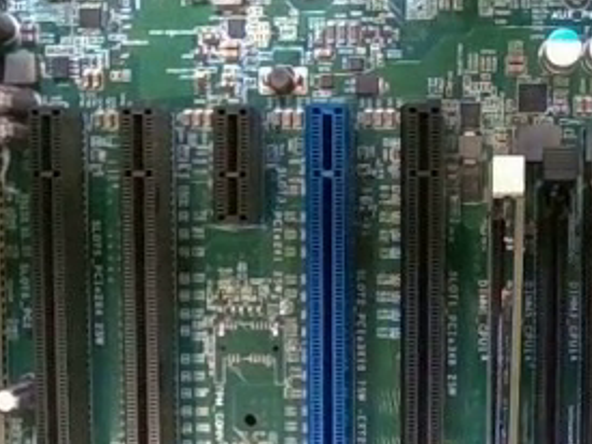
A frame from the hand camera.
Estimate depth: pixel <78, 328>.
[A] 7.1 cm
[B] 20.0 cm
[C] 4.3 cm
[D] 11.9 cm
B
Tell me the distance from the camera to pixel <367, 216>.
[A] 9.3 cm
[B] 81.9 cm
[C] 39.7 cm
[D] 19.2 cm
D
From this vantage point, how far off is pixel <121, 333>?
[A] 10.3 cm
[B] 19.9 cm
B
Need depth of pixel <242, 201> from the camera.
[A] 18.8 cm
[B] 40.0 cm
[C] 84.9 cm
[D] 180.5 cm
A
What's the 3D distance pixel <244, 350> to pixel <242, 201>?
[A] 3.4 cm
[B] 5.1 cm
A
